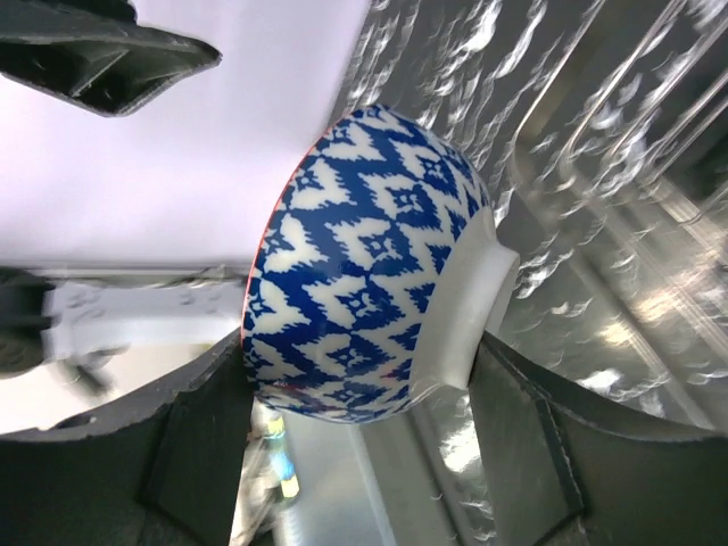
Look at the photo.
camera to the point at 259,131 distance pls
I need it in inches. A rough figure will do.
28 in
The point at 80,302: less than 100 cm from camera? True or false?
true
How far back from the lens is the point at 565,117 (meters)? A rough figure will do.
0.32 m
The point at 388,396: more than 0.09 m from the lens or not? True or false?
true
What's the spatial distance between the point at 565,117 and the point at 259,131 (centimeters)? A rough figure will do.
51 cm
